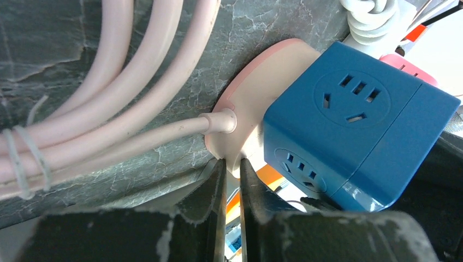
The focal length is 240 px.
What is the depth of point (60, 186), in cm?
9.7
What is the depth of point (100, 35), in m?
0.067
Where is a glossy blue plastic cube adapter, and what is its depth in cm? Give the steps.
Pixel: (356, 120)
Endpoints: (289, 86), (416, 168)
Apparent size = sqrt((416 - 289)^2 + (168 - 86)^2) = 151 px
True size ≈ 6.1 cm
Distance from the camera = focal length * true size / apparent size = 240 * 6.1 / 151 = 9.7 cm
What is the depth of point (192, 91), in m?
0.114
